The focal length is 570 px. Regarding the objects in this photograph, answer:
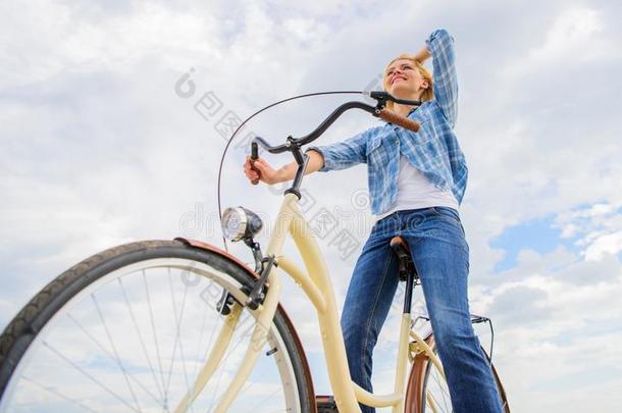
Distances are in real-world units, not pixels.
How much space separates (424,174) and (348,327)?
0.85m

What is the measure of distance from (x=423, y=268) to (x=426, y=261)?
4 centimetres

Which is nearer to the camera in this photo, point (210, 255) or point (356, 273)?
point (210, 255)

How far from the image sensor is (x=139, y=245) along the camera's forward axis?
1596 mm

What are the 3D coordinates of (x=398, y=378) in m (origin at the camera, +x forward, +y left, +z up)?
(2.89, -0.44, -0.88)

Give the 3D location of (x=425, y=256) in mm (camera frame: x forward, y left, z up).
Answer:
(2664, -537, -234)

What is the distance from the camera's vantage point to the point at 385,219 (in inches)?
114

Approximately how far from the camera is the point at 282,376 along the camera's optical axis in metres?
1.96

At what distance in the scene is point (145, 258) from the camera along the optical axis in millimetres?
1600

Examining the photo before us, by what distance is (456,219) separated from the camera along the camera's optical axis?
280 centimetres

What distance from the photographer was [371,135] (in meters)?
3.21

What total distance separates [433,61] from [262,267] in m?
1.68

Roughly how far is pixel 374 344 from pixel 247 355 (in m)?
1.18

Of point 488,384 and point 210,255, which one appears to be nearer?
point 210,255

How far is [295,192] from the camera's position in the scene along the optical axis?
2086mm

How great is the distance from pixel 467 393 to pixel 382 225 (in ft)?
2.90

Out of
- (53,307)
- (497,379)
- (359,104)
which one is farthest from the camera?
(497,379)

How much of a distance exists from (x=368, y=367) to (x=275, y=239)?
113cm

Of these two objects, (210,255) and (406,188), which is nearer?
(210,255)

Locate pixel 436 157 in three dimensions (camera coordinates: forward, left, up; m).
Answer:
(2.93, -0.65, 0.25)

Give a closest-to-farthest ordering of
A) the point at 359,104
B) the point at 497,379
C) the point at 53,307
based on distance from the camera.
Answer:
1. the point at 53,307
2. the point at 359,104
3. the point at 497,379

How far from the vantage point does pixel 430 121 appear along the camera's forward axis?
3035 millimetres

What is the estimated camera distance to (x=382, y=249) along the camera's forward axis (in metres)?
2.88
